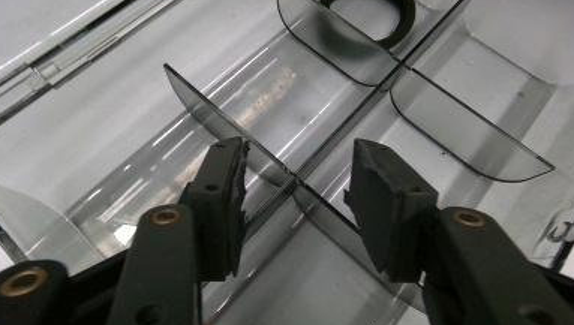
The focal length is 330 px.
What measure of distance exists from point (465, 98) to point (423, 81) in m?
0.042

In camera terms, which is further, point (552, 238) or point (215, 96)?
point (215, 96)

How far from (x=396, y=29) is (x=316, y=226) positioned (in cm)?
9.8

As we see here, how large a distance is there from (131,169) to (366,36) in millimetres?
99

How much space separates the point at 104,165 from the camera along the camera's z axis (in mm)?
119

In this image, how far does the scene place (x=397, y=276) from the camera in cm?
6.4

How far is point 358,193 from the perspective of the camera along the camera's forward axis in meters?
0.079

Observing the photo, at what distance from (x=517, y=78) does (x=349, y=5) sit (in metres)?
0.084

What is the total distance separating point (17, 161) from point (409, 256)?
0.139 metres

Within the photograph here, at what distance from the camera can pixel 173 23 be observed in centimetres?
14.6

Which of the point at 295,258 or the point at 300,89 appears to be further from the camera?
the point at 300,89

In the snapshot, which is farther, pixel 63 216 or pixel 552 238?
pixel 63 216

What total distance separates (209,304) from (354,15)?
5.50 inches

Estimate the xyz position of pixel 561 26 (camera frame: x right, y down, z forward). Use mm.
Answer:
(135, -67, 165)

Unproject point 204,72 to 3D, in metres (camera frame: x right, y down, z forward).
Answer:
(-0.035, -0.038, 0.137)

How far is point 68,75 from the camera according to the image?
13.2 centimetres

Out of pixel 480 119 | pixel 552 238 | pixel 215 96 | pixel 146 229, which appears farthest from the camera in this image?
pixel 215 96

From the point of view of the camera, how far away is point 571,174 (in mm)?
134

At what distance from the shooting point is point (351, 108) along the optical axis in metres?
0.137

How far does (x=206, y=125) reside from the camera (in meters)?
0.125

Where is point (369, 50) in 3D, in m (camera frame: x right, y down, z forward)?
(0.030, -0.042, 0.121)

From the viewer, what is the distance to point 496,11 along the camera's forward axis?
165mm

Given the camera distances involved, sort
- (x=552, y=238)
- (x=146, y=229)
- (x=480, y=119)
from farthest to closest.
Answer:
1. (x=480, y=119)
2. (x=552, y=238)
3. (x=146, y=229)
